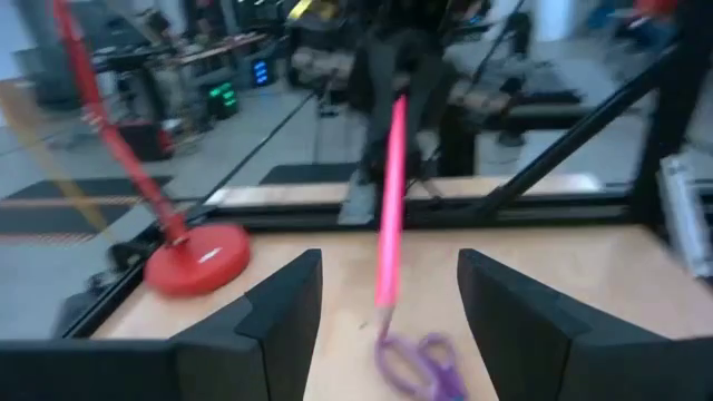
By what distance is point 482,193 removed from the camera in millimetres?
634

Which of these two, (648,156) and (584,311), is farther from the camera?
(648,156)

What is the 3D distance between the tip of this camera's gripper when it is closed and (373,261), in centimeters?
40.4

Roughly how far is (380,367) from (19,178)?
4.762m

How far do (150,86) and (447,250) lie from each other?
464.5cm

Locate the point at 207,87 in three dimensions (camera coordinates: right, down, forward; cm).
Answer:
(-189.7, -145.2, 449.6)

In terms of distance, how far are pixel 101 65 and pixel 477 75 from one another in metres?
4.833

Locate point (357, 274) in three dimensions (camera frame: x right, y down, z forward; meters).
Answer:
(-0.003, 0.096, 0.488)

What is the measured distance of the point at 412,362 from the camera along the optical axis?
360mm

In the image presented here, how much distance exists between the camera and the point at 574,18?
169.87 inches

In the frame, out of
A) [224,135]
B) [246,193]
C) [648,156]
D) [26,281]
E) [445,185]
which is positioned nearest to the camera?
[648,156]

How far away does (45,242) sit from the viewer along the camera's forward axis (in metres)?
2.444

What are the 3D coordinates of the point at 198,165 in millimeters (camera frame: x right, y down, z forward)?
(-1522, -360, 3413)

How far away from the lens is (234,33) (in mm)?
4865

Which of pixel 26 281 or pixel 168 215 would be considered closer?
pixel 168 215

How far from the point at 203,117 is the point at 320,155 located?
2099mm

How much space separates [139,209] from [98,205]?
18.38 inches

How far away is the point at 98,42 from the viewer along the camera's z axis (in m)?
3.838

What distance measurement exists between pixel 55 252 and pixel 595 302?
116.15 inches

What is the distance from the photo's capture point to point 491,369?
86mm

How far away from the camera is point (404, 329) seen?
1.304 feet

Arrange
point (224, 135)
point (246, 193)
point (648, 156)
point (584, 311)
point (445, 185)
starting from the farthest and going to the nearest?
1. point (224, 135)
2. point (246, 193)
3. point (445, 185)
4. point (648, 156)
5. point (584, 311)

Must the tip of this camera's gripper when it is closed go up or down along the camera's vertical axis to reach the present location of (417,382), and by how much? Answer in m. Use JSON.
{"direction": "down", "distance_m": 0.151}

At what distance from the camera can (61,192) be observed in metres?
3.192

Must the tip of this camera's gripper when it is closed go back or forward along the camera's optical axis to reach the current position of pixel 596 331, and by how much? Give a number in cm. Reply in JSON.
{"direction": "back", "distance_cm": 5.0}

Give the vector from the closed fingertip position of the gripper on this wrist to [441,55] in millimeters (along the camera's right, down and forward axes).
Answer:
(49, -126, 150)

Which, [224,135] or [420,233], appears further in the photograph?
[224,135]
